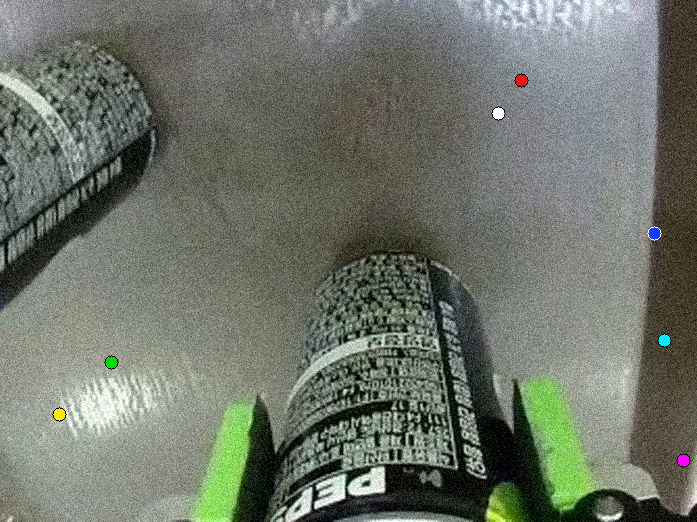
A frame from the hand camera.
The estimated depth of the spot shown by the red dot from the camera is 20.4cm.
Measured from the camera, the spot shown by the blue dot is 22.0cm away.
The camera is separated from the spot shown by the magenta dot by 23.4cm.
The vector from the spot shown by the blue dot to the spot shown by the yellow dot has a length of 21.8cm.
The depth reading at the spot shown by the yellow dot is 26.4cm.
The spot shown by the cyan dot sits 23.1cm from the camera.
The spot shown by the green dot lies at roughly 25.2cm from the camera.
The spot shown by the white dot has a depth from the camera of 20.9cm.
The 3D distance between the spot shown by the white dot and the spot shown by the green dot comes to 15.4cm.
